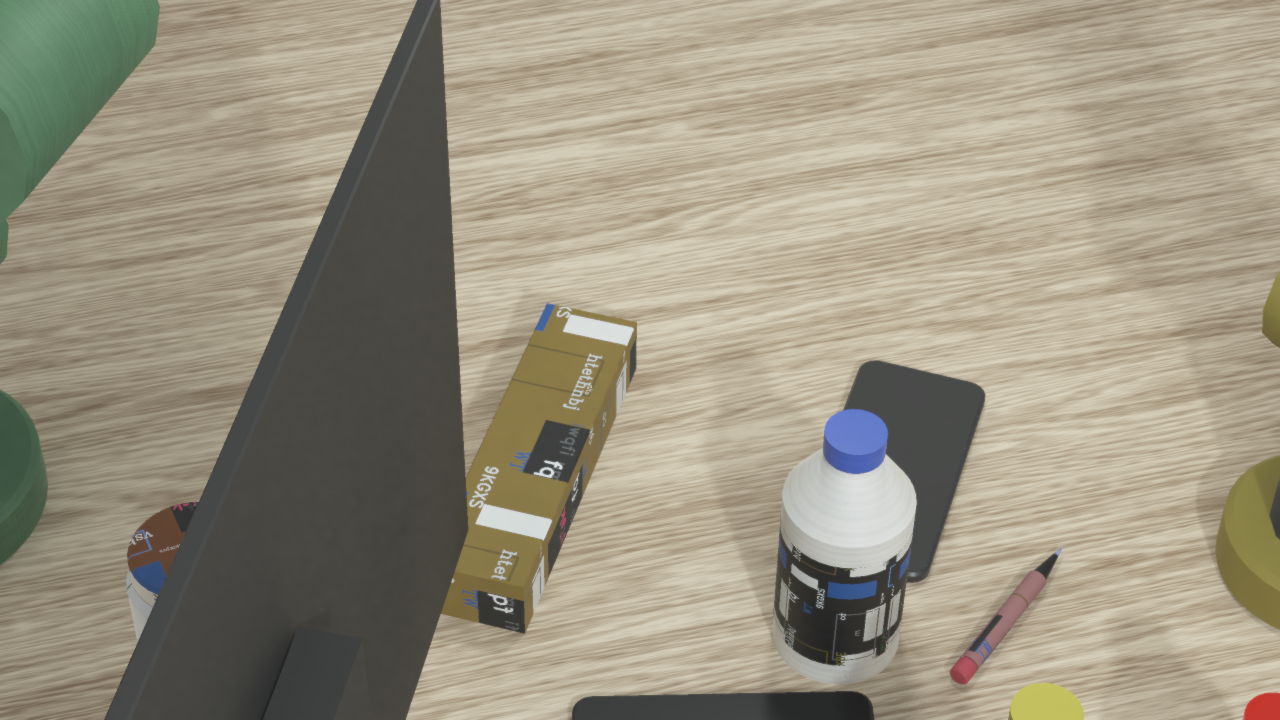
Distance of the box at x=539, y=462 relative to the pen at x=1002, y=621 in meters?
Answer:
0.25
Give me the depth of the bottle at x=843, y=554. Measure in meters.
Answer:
1.23
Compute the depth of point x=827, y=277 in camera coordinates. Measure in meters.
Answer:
1.52
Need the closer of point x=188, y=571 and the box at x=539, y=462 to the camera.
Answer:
point x=188, y=571
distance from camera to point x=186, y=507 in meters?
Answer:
1.18
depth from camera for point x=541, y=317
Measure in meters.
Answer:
1.43
